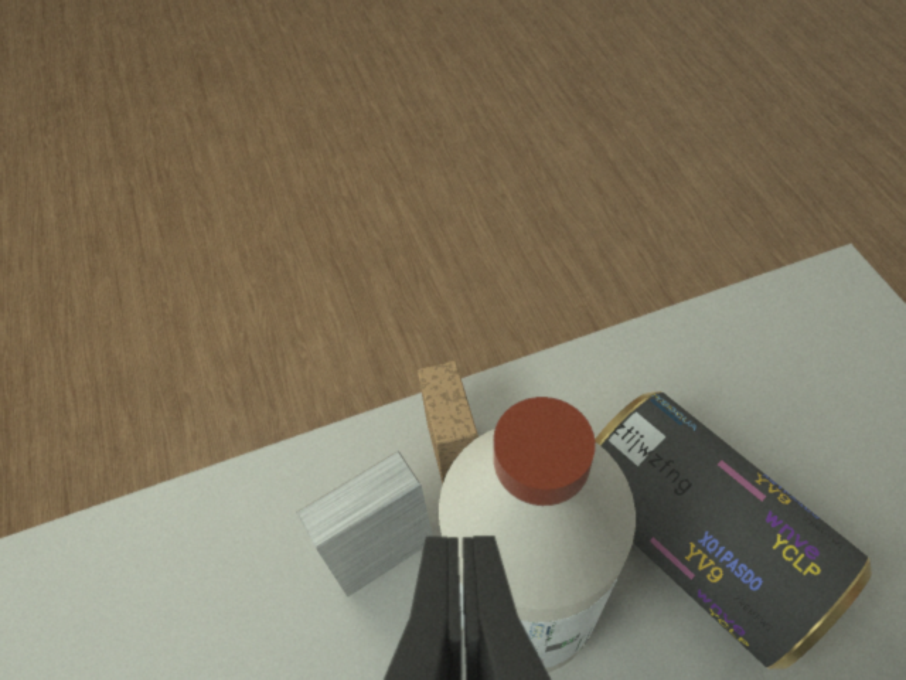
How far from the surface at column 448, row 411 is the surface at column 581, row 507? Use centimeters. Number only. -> 13.4
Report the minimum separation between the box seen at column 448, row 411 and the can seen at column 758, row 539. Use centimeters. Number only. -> 4.8
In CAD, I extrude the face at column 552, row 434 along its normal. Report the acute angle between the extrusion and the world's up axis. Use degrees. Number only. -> 0
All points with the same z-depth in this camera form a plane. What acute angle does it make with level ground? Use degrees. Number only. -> 34
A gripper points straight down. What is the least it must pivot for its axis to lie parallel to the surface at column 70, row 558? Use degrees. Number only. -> 90
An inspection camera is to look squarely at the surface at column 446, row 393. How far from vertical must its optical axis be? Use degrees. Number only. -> 0
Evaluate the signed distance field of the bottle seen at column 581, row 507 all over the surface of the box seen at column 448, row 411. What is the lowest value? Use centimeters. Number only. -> 2.9
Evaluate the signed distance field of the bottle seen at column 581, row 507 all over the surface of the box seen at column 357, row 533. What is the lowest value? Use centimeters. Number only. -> 2.0
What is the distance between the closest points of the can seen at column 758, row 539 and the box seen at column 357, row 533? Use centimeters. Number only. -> 7.4
